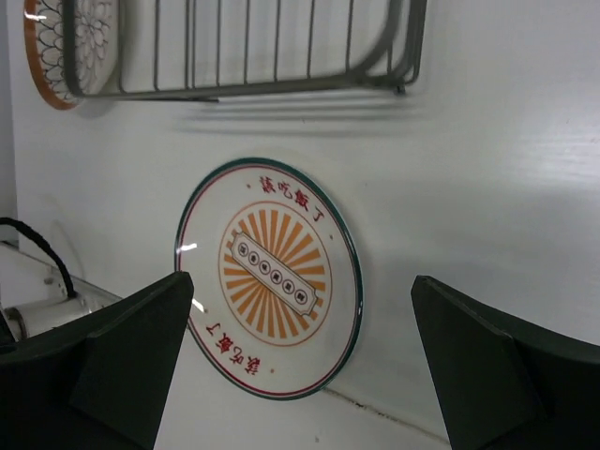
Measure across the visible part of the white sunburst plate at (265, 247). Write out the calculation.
Actual size ≈ 20.4 cm
Edges: (242, 159), (298, 397)
Apparent size = √((298 − 242)² + (397 − 159)²) = 244 px
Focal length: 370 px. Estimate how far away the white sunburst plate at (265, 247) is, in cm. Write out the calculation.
Distance = focal length × actual size ÷ apparent size = 370 × 20.4 ÷ 244 = 30.9 cm
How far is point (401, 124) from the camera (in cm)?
24.4
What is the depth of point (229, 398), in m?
0.358
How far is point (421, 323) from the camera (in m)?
0.140
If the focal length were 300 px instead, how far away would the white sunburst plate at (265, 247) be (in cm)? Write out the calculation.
Distance = focal length × actual size ÷ apparent size = 300 × 20.4 ÷ 244 = 25.1 cm
